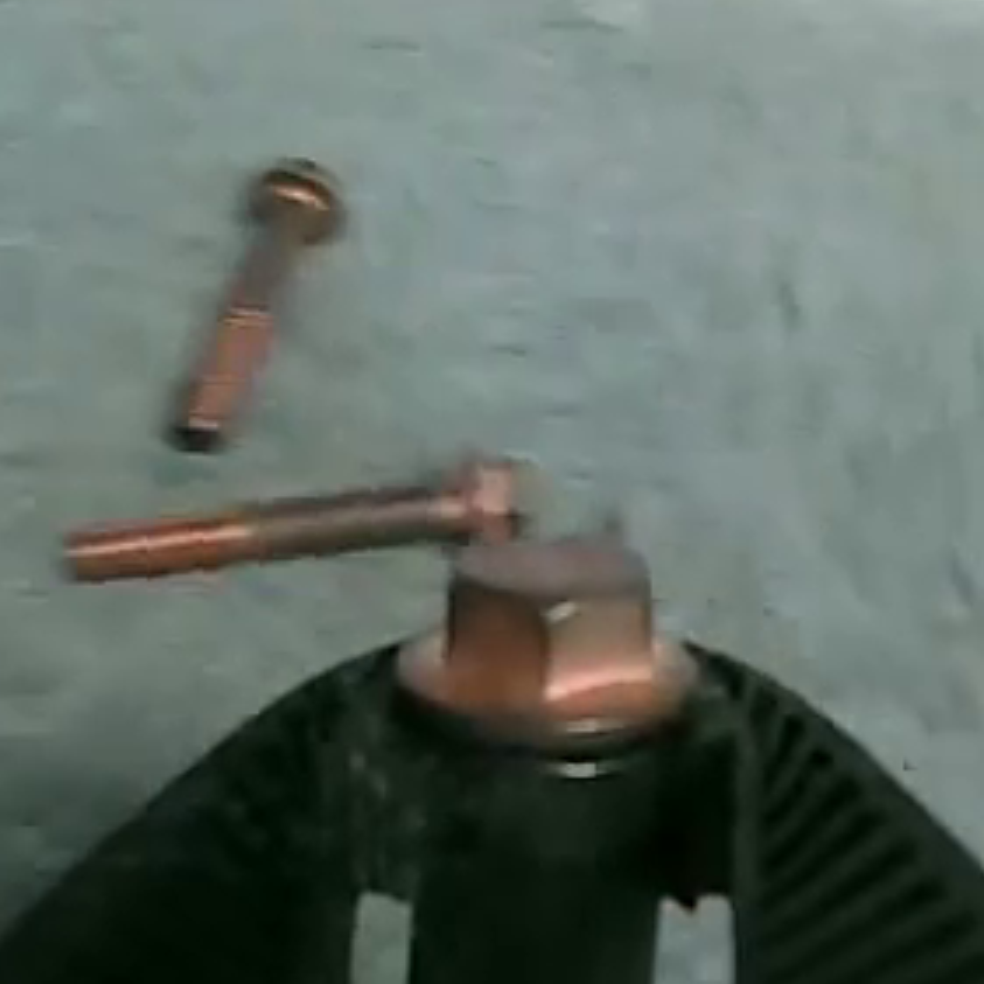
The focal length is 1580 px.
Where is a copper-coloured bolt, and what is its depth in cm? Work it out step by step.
Pixel: (474, 502)
Opposite edges: (69, 568), (525, 492)
Apparent size = √((525 − 69)² + (568 − 492)²) = 462 px
Physical size ≈ 7.8 cm
Depth = focal length × physical size / apparent size = 1580 × 7.8 / 462 = 26.7 cm
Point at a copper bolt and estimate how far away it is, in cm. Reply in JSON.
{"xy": [295, 204], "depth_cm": 33.4}
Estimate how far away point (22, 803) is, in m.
0.228
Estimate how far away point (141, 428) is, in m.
0.292
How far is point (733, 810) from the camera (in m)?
0.110
